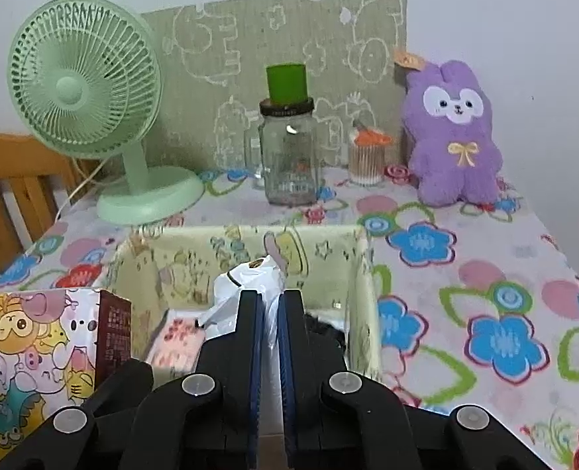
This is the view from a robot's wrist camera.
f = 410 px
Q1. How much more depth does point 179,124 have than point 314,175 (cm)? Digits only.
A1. 11.8

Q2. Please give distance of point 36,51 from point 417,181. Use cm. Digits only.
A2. 55.5

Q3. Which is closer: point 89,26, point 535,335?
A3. point 535,335

